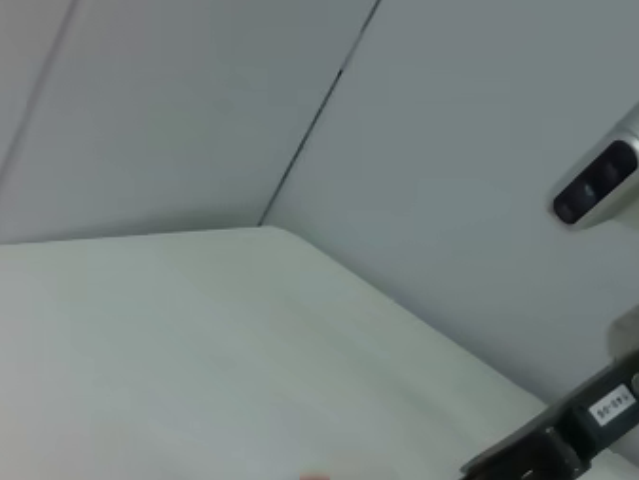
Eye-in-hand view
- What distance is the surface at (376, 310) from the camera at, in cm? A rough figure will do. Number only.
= 92
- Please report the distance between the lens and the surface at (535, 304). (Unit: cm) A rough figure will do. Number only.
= 93
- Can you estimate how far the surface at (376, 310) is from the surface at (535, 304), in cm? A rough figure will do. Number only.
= 13
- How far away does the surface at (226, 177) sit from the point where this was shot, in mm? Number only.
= 896
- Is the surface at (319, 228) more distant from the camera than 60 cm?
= Yes
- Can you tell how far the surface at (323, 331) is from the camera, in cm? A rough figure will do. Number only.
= 82
